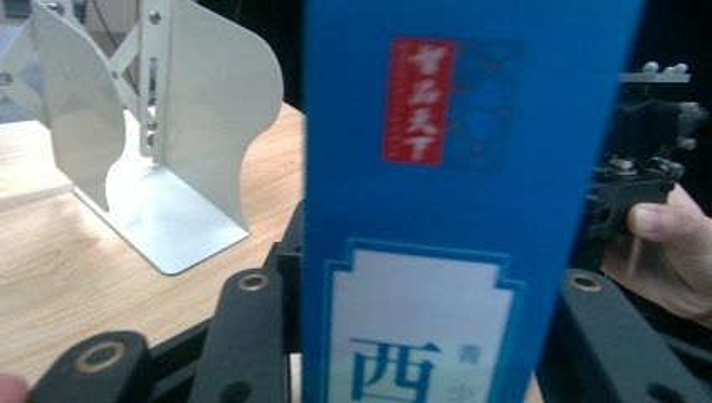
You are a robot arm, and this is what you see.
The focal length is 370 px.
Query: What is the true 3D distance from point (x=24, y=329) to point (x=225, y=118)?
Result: approximately 19.7 cm
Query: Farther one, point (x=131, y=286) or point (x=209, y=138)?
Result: point (x=209, y=138)
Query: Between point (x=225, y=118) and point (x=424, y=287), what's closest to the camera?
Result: point (x=424, y=287)
